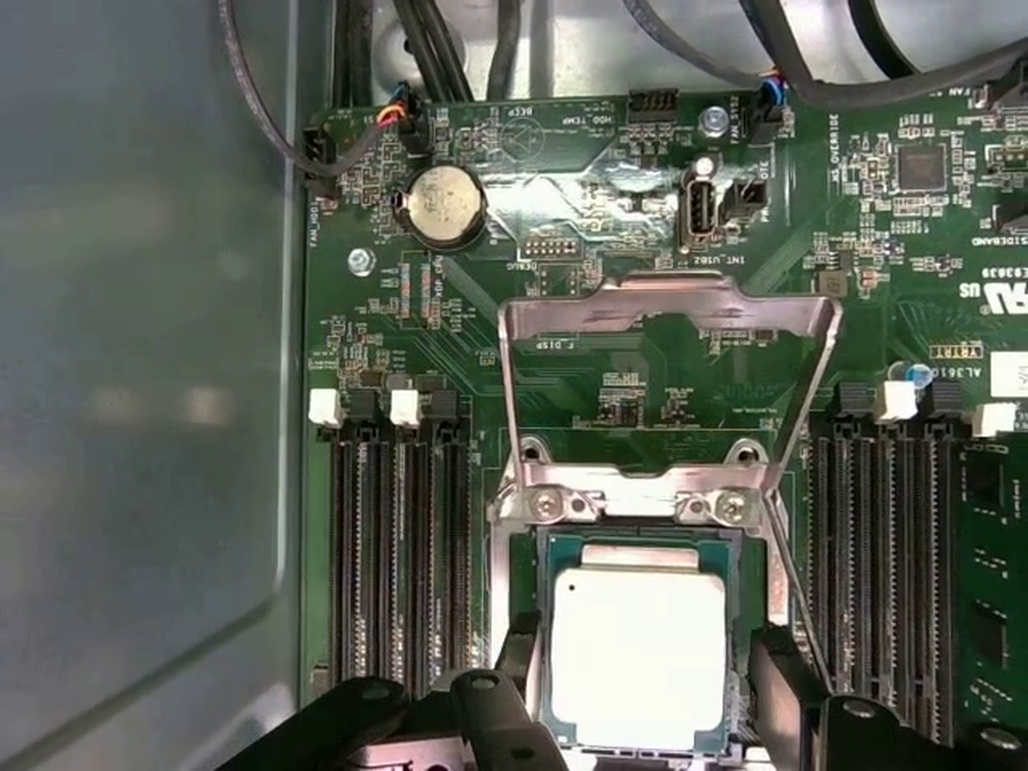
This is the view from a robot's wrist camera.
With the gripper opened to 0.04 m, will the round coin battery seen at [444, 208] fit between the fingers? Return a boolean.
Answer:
true
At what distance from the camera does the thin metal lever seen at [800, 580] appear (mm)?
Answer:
158 mm
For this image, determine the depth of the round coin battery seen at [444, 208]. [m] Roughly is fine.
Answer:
0.17 m
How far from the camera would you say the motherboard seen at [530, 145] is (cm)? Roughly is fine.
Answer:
17 cm
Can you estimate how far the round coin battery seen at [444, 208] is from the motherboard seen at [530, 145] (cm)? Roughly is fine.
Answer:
3 cm
